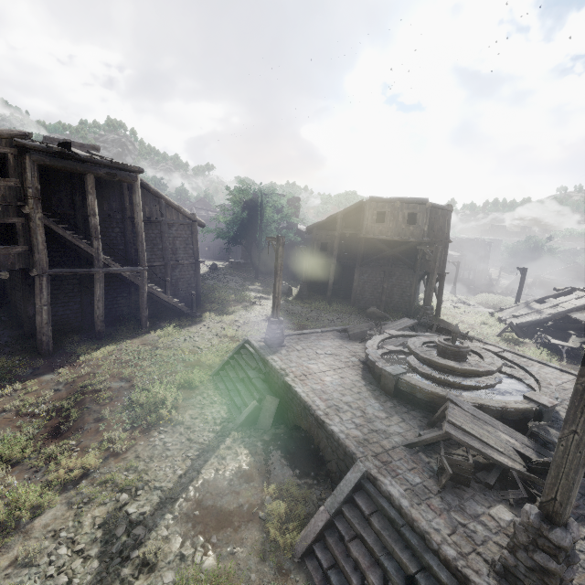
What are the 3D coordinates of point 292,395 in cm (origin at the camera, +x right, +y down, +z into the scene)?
(1, 334, 950)

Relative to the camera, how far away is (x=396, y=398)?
9.48 meters

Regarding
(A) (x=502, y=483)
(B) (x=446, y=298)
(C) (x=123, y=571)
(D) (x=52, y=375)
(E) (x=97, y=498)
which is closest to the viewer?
(C) (x=123, y=571)

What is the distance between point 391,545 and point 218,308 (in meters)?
19.4

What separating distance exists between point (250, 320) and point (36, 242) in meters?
12.4

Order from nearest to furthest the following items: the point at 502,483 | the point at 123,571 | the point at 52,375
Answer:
the point at 123,571, the point at 502,483, the point at 52,375

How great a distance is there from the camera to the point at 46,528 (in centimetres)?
625

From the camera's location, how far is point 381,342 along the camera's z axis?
502 inches

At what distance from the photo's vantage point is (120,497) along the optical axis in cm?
703

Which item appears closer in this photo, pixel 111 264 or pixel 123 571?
pixel 123 571

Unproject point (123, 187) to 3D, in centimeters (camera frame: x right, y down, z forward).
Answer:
(-1014, -630, 1759)

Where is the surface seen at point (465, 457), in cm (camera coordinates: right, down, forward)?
(380, 362, 642)

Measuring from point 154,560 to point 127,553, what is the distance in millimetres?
606

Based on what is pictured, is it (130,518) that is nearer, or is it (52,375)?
(130,518)

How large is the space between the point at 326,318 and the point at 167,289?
38.6 ft

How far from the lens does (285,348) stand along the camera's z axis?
12797 millimetres

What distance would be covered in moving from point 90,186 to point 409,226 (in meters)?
20.9

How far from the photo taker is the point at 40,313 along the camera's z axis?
538 inches

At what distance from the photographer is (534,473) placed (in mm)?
6770

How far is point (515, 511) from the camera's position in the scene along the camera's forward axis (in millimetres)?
5777

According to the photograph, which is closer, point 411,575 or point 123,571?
point 411,575

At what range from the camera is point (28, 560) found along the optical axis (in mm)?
5656

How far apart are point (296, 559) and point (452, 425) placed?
4.48m
